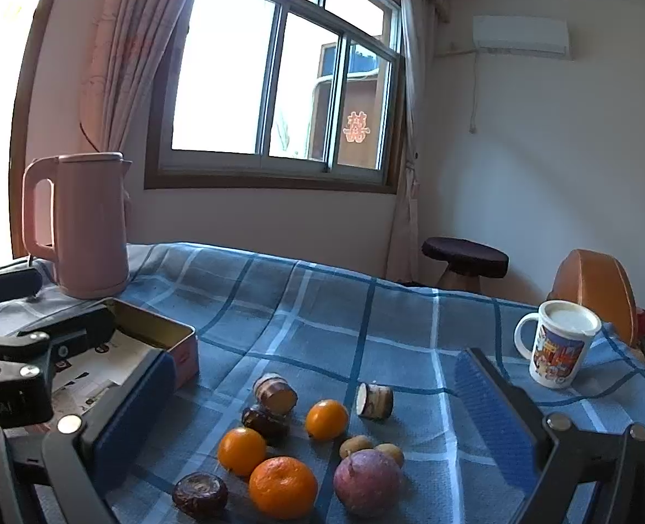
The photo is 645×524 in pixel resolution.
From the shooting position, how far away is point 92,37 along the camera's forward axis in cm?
77.0

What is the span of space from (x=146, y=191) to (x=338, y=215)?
1235 millimetres

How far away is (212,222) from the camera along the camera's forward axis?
144.3 cm

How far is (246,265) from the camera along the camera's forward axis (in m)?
0.557

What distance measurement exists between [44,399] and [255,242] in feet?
5.303

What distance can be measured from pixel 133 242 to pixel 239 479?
3.961 ft

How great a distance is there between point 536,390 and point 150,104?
1.401m

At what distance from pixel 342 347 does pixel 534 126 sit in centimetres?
245.7

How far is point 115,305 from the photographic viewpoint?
370 millimetres

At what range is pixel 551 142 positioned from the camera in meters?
1.916

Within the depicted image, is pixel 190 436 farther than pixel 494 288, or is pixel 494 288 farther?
pixel 494 288

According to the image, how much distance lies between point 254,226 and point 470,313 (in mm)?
1310

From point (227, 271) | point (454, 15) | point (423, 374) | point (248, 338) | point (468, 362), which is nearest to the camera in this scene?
point (468, 362)

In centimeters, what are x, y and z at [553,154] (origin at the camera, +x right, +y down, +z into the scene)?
(168.5, -76.8, 192.6)

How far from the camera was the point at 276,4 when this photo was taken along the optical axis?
4.504ft

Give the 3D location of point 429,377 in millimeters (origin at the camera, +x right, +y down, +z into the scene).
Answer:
(132, 141, 382)

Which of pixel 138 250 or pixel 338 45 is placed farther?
pixel 338 45

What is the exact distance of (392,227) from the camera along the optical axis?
8.638 feet

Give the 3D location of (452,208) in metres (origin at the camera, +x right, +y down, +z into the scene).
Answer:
(1.052, -0.429, 2.564)

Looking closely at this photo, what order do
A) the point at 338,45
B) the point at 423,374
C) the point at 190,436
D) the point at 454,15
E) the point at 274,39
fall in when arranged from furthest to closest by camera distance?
the point at 454,15, the point at 338,45, the point at 274,39, the point at 423,374, the point at 190,436

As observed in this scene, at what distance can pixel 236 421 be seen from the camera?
0.278m

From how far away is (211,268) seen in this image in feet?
1.799
